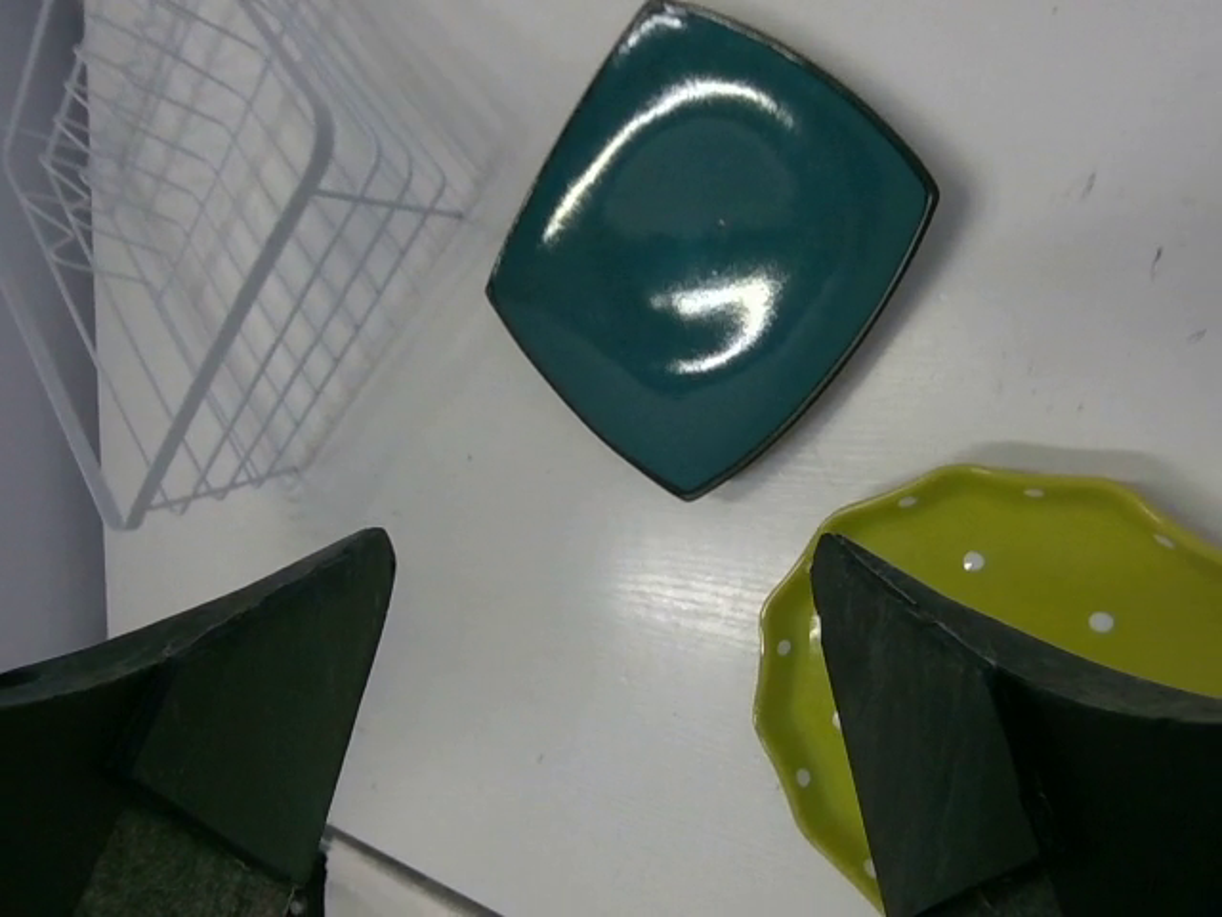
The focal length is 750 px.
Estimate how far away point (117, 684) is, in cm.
7.3
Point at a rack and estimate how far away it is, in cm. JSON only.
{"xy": [191, 230], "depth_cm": 59.7}
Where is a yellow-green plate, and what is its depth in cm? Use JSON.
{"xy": [1012, 574], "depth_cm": 28.4}
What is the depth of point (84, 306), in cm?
72.7
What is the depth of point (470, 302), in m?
0.44
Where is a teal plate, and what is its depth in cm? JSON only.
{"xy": [716, 249], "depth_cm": 33.4}
